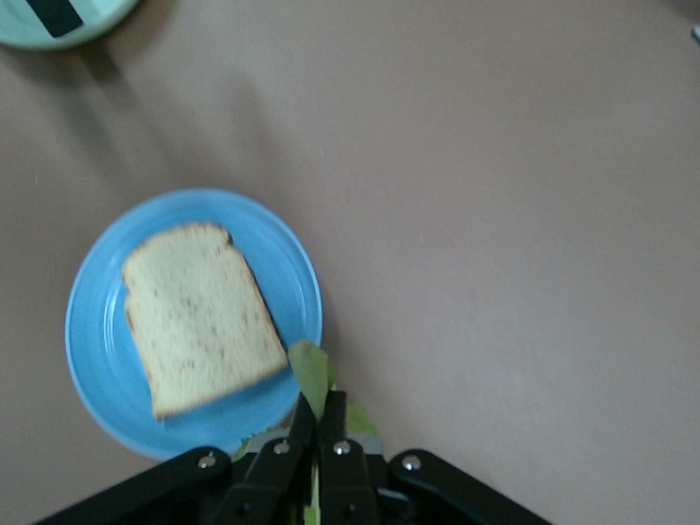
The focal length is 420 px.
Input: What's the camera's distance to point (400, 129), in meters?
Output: 0.346
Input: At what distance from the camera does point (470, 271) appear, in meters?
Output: 0.325
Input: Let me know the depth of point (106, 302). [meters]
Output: 0.326
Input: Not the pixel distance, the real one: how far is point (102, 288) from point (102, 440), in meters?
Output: 0.119
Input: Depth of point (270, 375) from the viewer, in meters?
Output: 0.310
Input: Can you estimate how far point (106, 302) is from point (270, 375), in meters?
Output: 0.142
